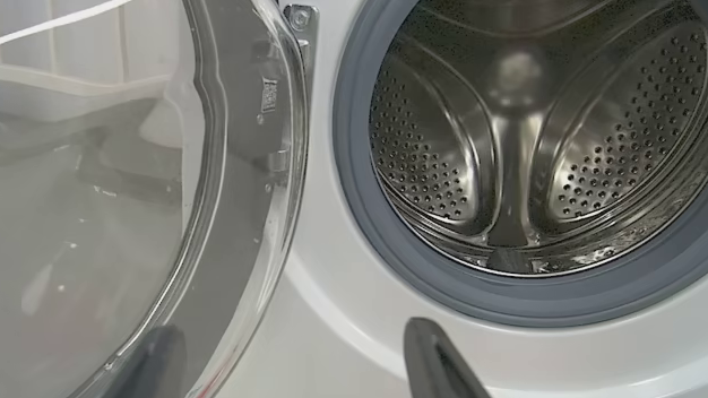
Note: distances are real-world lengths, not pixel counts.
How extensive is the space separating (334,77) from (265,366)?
277 millimetres

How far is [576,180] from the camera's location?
719mm

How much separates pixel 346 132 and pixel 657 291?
0.884 feet

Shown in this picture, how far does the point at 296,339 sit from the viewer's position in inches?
19.49

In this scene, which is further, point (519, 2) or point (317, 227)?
point (519, 2)

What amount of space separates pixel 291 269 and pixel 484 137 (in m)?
0.391

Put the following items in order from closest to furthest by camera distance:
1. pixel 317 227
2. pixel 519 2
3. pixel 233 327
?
1. pixel 233 327
2. pixel 317 227
3. pixel 519 2

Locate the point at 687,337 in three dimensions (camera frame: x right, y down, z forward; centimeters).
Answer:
(26.3, 11.0, 44.8)

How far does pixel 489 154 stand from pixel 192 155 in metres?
0.533

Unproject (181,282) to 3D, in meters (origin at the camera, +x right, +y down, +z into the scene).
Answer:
(-0.105, 0.051, 0.327)

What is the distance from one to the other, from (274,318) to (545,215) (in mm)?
418

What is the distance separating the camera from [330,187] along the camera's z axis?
0.454 meters

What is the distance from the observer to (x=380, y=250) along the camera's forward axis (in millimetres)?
466

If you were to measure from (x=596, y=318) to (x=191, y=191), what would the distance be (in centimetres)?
33.9

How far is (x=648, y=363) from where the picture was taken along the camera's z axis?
0.461 meters

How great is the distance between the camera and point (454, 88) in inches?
28.81

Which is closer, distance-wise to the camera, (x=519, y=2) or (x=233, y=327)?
(x=233, y=327)

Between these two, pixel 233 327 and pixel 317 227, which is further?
pixel 317 227

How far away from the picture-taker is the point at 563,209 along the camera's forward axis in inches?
28.82

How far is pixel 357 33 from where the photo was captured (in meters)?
0.404

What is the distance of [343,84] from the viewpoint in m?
0.419

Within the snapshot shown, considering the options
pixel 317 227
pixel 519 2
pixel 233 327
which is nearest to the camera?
pixel 233 327

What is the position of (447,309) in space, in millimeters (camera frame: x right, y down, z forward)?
(80, 96, 481)
